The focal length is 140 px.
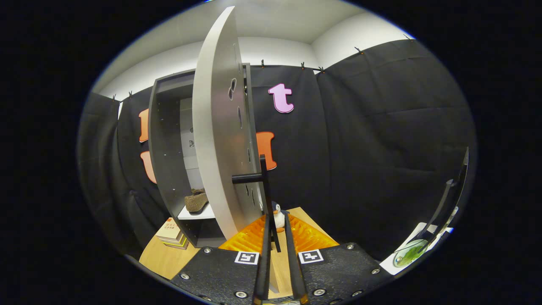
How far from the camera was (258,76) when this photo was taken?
50.6 cm

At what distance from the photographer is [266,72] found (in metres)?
0.514
